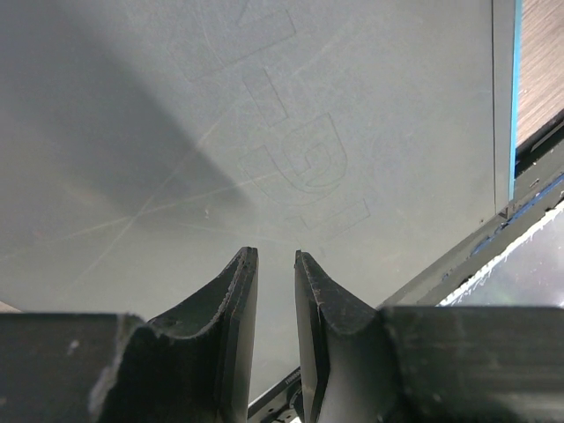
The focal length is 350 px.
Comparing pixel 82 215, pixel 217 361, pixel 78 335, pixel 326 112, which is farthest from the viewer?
pixel 326 112

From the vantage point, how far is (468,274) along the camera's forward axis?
41.6 cm

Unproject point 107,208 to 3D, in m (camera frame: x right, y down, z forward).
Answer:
(-0.074, -0.002, 0.146)

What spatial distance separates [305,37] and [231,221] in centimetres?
9.2

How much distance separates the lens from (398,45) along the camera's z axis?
0.164 metres

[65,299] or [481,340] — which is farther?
[65,299]

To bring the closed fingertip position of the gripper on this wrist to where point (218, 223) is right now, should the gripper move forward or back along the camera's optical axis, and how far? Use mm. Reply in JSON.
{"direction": "forward", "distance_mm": 25}

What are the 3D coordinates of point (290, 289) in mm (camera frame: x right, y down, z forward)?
(5, 50, 226)

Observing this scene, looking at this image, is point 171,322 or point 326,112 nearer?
point 171,322

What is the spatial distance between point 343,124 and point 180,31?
0.287ft

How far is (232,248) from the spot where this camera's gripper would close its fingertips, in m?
0.044

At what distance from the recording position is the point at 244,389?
106 mm

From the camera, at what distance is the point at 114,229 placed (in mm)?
152

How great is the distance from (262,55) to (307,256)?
0.083 metres

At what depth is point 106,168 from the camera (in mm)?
137

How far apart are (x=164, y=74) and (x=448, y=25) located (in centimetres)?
14.0

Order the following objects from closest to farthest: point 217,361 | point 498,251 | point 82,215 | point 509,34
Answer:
point 217,361 < point 82,215 < point 509,34 < point 498,251

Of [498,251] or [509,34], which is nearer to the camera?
[509,34]

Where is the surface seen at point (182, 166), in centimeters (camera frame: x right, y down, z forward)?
(-4.3, -2.1, 15.0)

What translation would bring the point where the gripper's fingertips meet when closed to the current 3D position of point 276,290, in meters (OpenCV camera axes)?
(-0.001, 0.031, 0.071)

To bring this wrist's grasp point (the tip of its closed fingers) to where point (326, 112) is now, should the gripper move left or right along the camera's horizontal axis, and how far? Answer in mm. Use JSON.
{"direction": "right", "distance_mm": 24}

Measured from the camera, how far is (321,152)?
0.178 meters

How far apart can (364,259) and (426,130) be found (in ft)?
0.310

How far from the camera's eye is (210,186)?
6.35 inches

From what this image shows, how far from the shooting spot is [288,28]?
13.9 centimetres

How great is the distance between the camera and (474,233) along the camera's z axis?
376 millimetres

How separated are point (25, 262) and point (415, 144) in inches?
8.07
